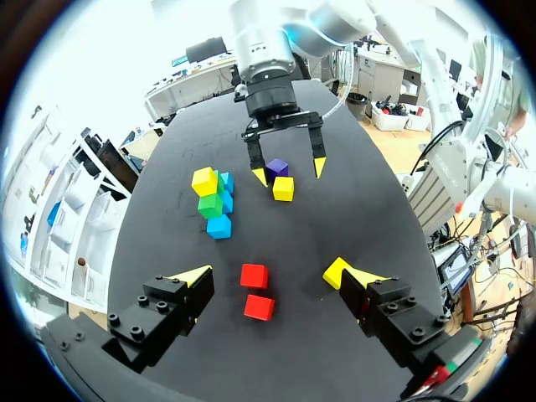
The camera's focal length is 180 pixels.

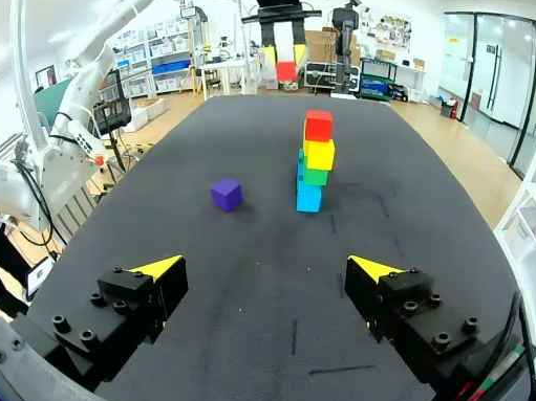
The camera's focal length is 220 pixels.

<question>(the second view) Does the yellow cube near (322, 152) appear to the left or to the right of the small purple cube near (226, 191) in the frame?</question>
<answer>right</answer>
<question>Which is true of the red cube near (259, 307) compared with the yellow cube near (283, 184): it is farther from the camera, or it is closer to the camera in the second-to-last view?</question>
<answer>closer</answer>
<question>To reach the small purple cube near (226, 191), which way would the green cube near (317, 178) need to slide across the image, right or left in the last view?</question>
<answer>left</answer>
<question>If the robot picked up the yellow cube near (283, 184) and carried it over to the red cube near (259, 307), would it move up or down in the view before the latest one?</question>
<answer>down</answer>
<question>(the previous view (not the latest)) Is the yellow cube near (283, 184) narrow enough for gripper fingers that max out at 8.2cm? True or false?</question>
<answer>true</answer>
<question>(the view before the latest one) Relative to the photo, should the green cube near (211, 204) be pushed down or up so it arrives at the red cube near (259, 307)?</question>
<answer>down</answer>
